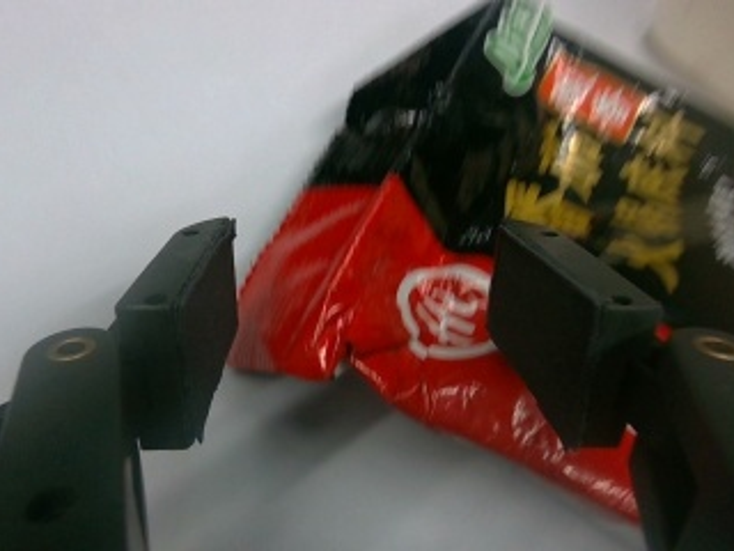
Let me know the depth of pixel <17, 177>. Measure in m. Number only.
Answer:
0.129
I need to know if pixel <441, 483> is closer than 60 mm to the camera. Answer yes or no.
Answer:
No
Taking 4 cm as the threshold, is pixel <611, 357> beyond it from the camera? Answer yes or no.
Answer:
Yes
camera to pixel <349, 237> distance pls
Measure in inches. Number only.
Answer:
4.3
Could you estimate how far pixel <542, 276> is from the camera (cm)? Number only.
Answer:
8.4
